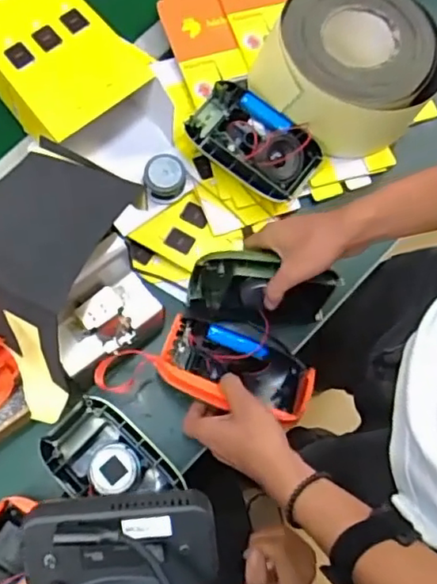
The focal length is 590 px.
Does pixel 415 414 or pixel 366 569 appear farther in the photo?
pixel 415 414

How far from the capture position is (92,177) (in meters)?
0.564

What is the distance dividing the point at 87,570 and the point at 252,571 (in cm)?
32.2

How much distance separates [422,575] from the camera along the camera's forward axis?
0.442 m

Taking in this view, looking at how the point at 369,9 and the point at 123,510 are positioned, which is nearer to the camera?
the point at 123,510

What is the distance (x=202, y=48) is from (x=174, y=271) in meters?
0.301

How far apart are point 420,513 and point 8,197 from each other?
0.469 metres

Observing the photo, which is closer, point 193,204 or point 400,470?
point 400,470

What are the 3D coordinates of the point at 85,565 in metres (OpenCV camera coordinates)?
(-0.070, 0.145, 0.299)

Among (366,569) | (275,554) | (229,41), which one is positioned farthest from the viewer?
(229,41)

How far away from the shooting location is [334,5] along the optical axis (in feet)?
2.310

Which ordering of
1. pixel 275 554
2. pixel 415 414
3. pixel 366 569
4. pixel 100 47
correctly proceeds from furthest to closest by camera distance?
pixel 100 47, pixel 275 554, pixel 415 414, pixel 366 569

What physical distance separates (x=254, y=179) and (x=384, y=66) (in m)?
0.183

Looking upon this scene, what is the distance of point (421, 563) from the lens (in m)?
0.450

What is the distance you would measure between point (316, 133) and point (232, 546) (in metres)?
0.526

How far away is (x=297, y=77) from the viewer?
2.222ft

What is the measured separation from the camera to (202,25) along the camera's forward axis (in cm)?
79.2

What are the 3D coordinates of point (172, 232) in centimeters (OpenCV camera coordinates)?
(-5.7, -7.1, 70.9)

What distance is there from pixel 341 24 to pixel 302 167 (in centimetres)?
16.6

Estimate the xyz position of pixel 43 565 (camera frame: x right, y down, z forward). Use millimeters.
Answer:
(-94, 147, 300)

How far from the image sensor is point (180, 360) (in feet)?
2.085

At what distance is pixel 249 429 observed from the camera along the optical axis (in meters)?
0.557

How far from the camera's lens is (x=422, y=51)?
699mm
